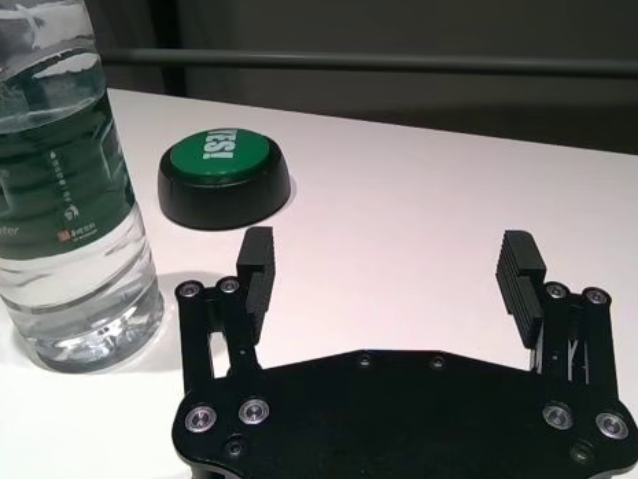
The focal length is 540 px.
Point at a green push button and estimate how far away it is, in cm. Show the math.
Pixel: (225, 176)
Edge pixels: (158, 184), (288, 174)
Apparent size = √((288 - 158)² + (184 - 174)²) = 130 px
True size ≈ 8.2 cm
Distance = focal length · true size / apparent size = 540 · 8.2 / 130 = 34.1 cm
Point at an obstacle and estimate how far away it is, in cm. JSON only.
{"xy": [26, 117], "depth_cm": 17.1}
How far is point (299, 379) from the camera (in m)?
0.108
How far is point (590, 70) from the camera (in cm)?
61.1
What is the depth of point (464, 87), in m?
0.923
